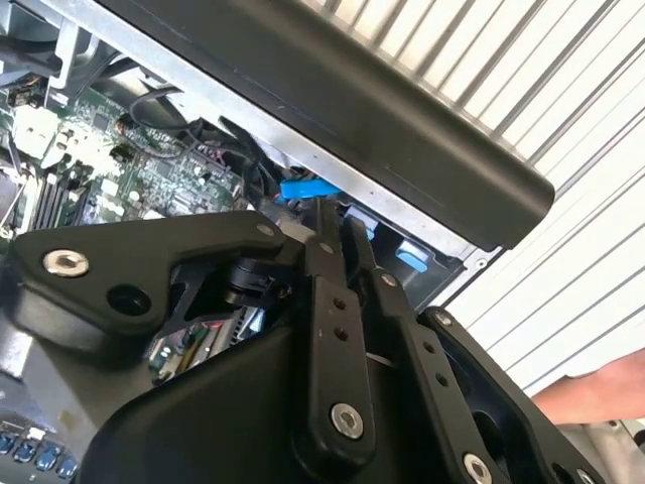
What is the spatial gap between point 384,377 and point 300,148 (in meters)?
0.102

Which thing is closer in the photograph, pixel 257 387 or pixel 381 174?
pixel 257 387

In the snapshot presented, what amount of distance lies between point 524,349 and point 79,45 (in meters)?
0.455

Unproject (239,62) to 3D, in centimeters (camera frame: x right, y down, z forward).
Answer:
(-3.0, -6.6, 14.8)

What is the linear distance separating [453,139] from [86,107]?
0.298m

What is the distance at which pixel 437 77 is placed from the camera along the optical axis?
0.292m

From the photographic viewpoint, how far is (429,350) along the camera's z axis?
0.318 feet

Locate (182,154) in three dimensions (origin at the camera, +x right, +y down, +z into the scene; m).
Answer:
(-0.114, -0.070, 0.327)

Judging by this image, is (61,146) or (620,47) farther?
(61,146)

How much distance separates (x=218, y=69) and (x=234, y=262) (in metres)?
0.085

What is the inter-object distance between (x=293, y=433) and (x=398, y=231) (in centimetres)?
13.3

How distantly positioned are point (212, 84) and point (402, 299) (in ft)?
0.354

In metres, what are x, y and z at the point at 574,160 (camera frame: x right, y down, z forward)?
(0.202, -0.063, 0.314)

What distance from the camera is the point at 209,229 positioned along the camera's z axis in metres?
0.102

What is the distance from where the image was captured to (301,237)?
0.436 feet

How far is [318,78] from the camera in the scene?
149 millimetres

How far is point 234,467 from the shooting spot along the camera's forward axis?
0.058 m

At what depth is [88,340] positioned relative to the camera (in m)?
0.065

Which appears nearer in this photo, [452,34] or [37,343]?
[37,343]

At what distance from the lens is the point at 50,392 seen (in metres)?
0.064

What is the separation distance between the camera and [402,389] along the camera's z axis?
0.286ft

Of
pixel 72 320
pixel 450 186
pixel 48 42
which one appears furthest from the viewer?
pixel 48 42

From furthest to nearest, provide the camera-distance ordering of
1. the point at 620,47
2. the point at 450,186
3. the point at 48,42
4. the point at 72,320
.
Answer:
the point at 620,47
the point at 48,42
the point at 450,186
the point at 72,320
